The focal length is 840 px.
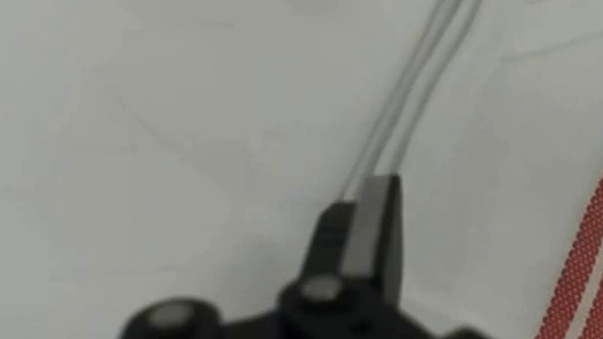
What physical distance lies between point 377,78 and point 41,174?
0.264ft

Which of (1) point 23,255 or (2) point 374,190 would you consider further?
(1) point 23,255

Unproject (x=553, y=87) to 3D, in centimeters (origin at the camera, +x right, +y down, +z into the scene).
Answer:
(7.2, -2.4, 23.3)

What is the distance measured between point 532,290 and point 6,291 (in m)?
0.14

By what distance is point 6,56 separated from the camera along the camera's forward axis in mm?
192

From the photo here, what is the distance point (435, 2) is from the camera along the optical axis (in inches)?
8.55

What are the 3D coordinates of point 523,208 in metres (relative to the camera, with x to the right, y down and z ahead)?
(0.064, 0.012, 0.237)

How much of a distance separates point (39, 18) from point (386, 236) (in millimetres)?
100

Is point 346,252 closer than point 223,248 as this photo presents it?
Yes

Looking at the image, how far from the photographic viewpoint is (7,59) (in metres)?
0.19

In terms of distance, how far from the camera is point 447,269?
0.766 feet

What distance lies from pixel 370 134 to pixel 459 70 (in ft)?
0.10

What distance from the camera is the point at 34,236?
0.20m

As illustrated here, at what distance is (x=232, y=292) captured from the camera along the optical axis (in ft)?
0.71

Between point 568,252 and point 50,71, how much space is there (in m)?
0.15

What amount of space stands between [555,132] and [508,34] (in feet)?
0.11

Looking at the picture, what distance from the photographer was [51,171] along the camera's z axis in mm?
199

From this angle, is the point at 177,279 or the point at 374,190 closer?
the point at 374,190

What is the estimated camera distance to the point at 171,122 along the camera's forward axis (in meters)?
0.20

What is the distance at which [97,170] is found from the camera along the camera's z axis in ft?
0.66

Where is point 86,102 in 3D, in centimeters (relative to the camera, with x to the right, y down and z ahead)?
(-4.6, -1.5, 19.8)
